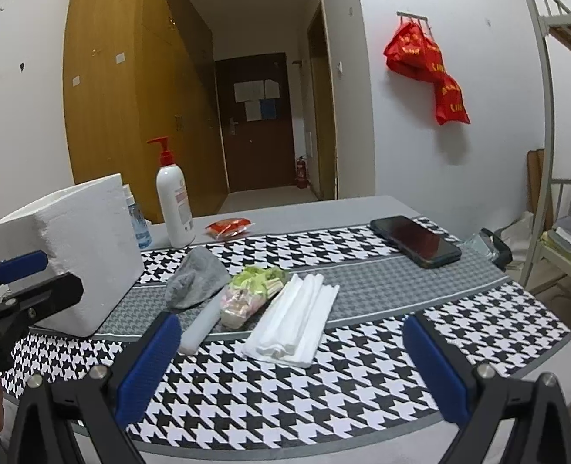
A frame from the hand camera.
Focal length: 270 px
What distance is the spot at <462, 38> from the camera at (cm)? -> 102
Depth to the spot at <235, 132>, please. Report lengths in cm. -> 367
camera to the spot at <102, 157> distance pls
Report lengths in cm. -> 130
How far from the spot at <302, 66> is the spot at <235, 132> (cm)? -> 136
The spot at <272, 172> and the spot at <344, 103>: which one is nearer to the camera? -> spot at <344, 103>
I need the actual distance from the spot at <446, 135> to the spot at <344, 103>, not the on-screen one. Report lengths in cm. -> 73
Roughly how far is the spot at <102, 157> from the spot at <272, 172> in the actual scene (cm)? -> 283
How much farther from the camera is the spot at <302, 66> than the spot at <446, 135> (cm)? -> 177
